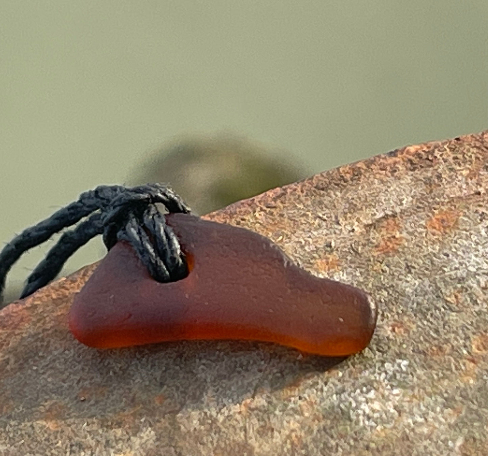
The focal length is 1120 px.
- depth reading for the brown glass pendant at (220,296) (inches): 4
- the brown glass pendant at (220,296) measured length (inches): 1
